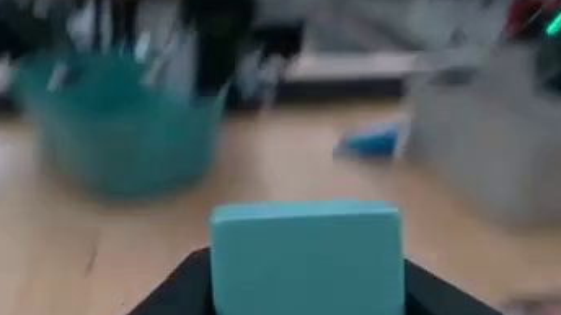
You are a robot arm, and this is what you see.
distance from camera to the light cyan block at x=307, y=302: 0.079 m
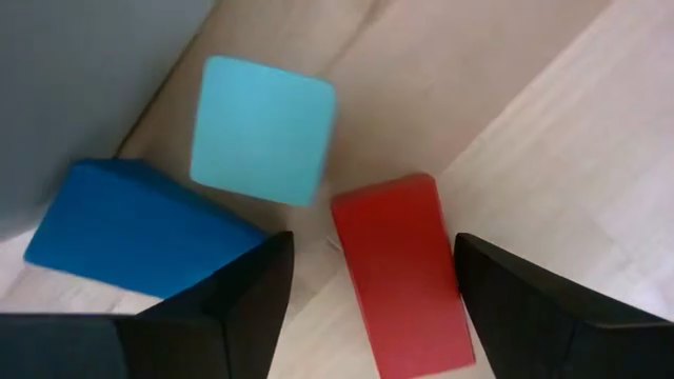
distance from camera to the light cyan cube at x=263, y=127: 0.077 m
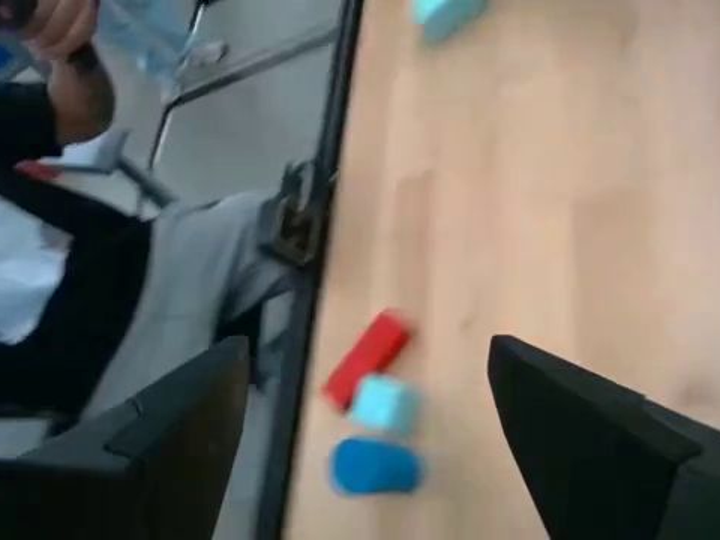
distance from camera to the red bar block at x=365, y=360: 0.332 m
